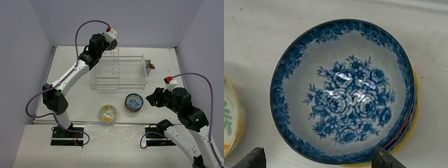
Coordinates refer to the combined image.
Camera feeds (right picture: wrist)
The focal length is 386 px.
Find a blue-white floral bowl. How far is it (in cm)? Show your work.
Position in the image: (344, 92)
Opposite edges: (269, 98), (415, 86)
Span in pixels = sqrt((415 - 269)**2 + (98 - 86)**2) = 146 px
True span ~ 11.8 cm
Distance = focal length * true span / span in pixels = 386 * 11.8 / 146 = 31.2 cm
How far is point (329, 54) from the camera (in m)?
0.33
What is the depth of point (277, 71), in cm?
32.0
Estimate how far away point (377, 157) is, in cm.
13.6
